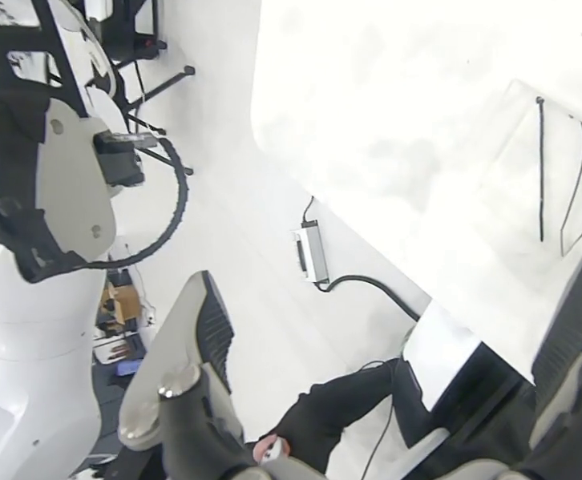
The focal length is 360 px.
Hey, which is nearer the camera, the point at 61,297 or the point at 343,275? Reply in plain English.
the point at 61,297

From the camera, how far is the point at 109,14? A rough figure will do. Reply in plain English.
The point at 109,14 sits about 252 centimetres away.

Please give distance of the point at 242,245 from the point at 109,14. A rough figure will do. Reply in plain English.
Just about 158 centimetres.

